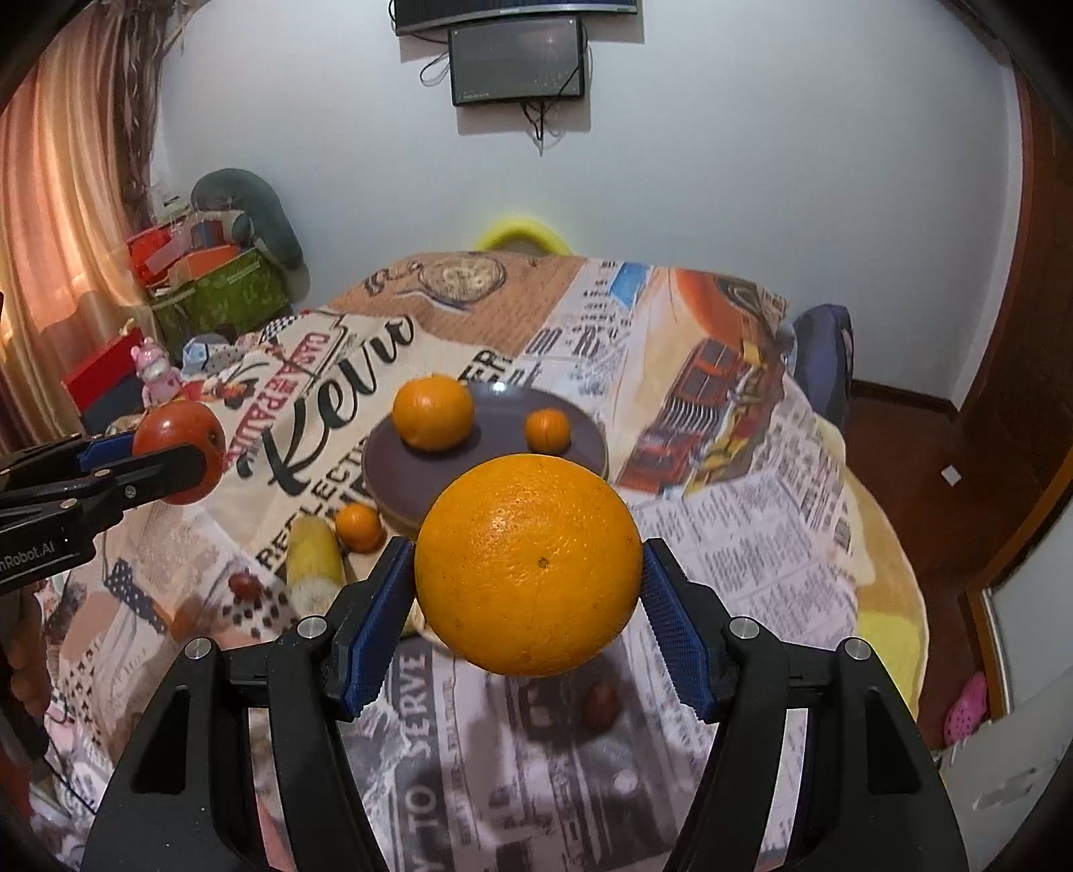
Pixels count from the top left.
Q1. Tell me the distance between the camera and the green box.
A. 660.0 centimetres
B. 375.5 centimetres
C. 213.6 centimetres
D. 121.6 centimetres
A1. D.

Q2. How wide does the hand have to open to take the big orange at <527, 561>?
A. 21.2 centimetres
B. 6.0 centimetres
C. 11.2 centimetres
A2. B.

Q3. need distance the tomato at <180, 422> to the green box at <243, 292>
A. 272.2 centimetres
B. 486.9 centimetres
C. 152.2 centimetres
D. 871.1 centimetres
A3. C.

